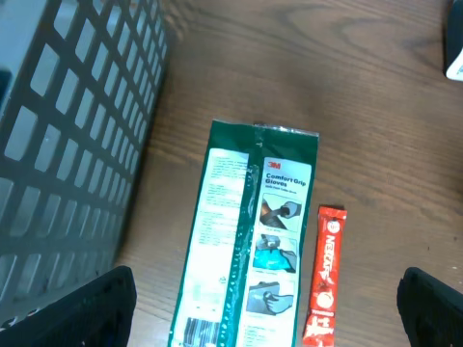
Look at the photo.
range to the orange packet from gripper tips - 29.2 cm
the long green glove package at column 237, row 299 relative offset (hand frame) - left: 2.9 cm, then down: 20.2 cm, then forward: 17.6 cm
